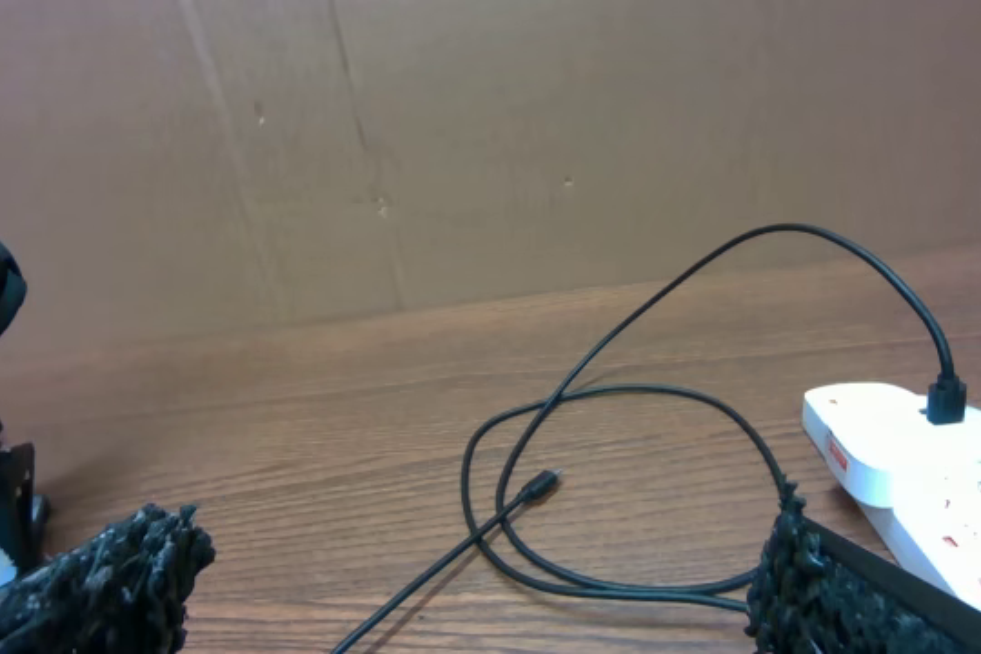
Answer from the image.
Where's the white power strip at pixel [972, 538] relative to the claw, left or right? right
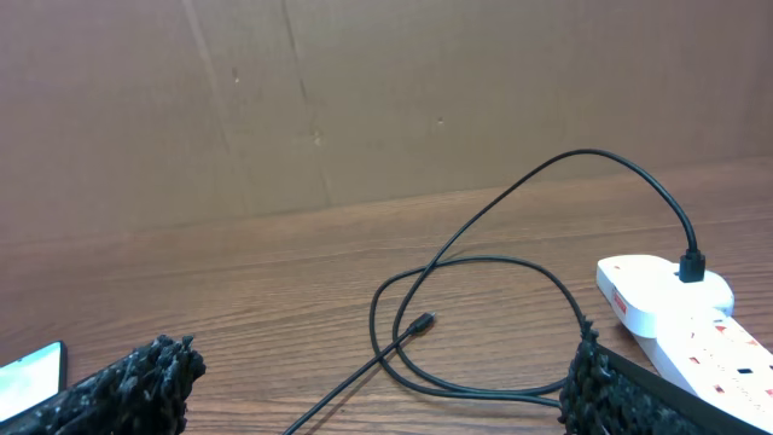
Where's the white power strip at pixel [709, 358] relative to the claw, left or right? right
